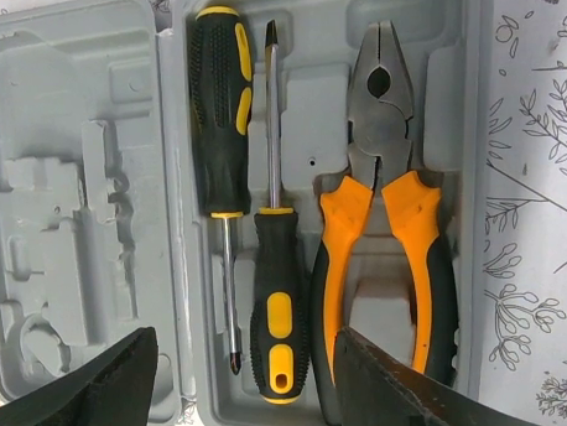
How far do the fingertips need to slide left or right to match up with the black-and-yellow screwdriver at (220, 62)?

1.0 cm to the left

In the direction the gripper is pointing, how far off is the black-and-yellow screwdriver at (220, 62)?
1. 5.5 cm
2. 10.7 cm
3. 2.9 cm

2

